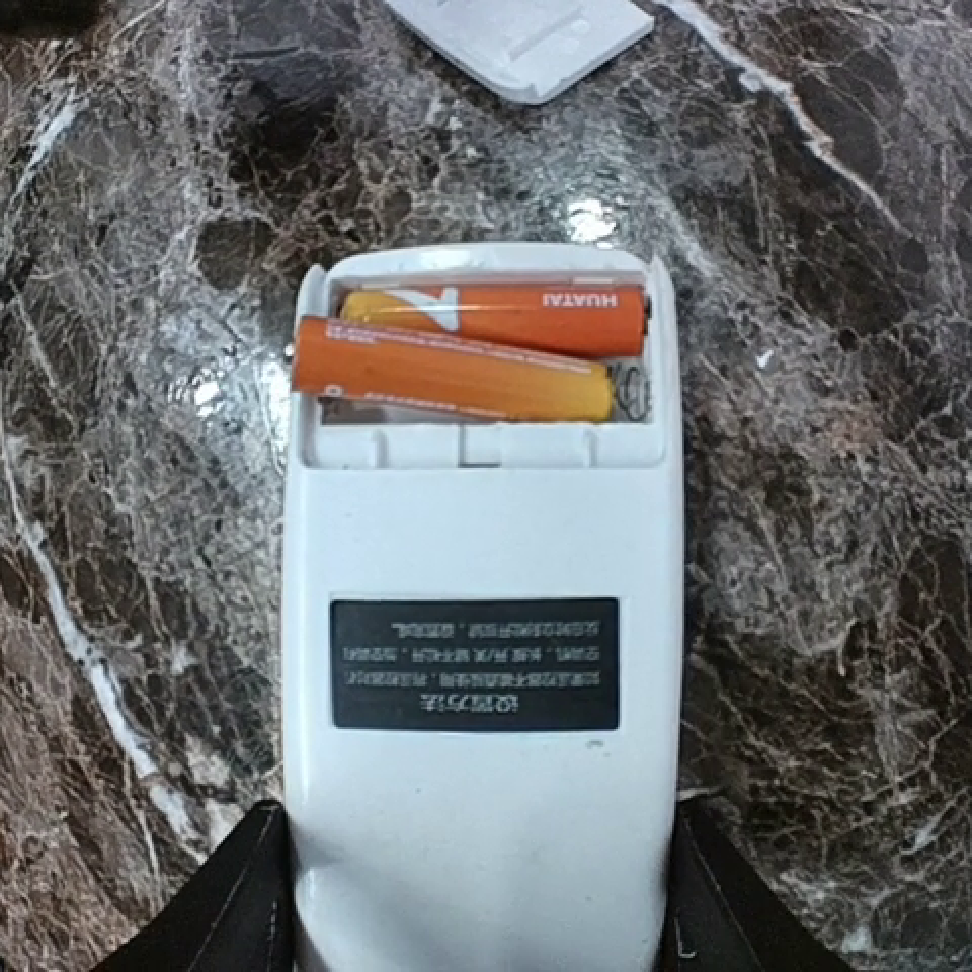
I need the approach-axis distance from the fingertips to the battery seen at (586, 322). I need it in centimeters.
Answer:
About 3.1 centimeters.
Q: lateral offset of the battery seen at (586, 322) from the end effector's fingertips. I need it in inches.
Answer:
Right: 0.6 inches.
